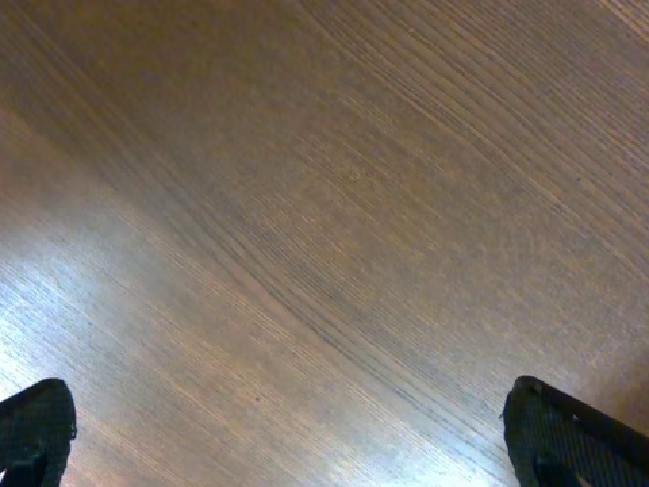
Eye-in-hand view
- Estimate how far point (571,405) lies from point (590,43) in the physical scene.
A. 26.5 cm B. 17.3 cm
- A
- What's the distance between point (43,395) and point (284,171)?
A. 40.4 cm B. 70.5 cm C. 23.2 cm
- C
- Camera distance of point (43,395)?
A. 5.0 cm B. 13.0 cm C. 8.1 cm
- C
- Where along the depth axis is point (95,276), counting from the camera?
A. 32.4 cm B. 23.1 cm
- A
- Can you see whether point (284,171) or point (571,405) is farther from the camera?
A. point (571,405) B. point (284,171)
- B
